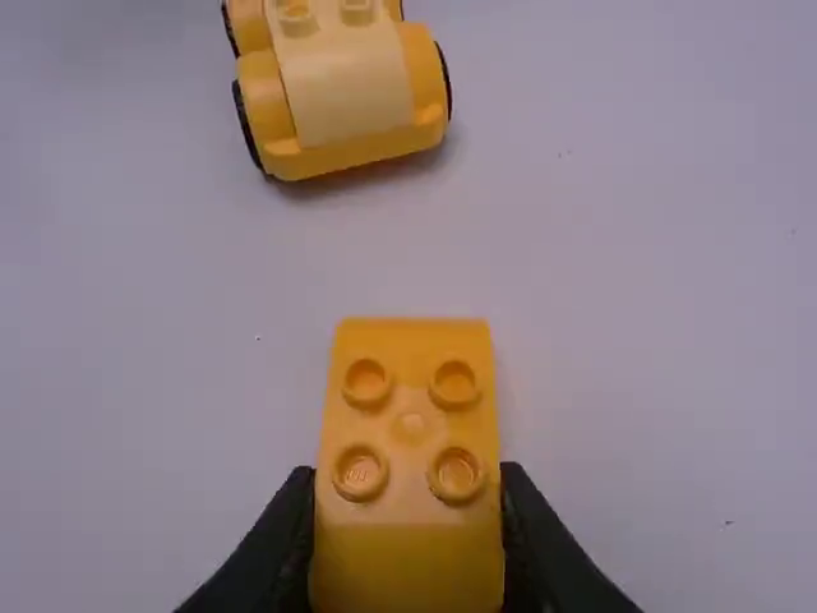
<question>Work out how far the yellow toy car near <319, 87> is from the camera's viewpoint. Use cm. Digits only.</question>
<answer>13.1</answer>
